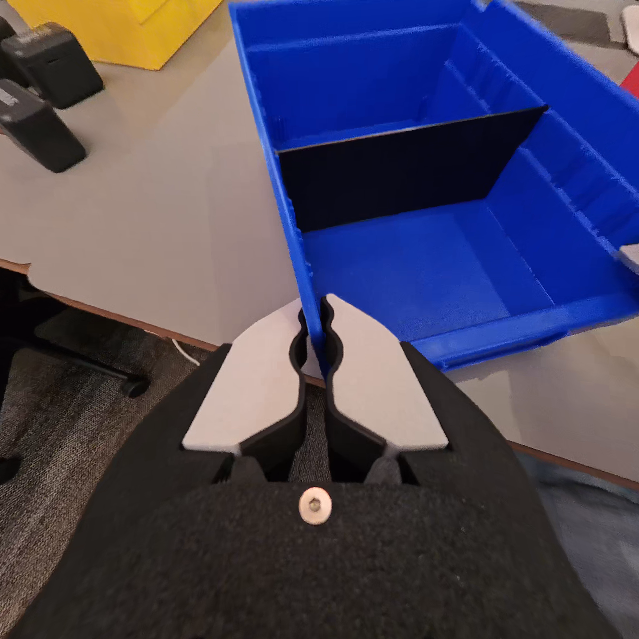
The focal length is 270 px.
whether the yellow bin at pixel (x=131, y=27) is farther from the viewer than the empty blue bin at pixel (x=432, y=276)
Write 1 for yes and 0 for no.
1
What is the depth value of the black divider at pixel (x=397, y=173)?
0.204 m
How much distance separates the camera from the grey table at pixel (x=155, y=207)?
0.260 m
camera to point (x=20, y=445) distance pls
0.794 m
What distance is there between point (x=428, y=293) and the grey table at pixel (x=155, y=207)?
0.265 m
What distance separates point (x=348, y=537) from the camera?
0.045 m
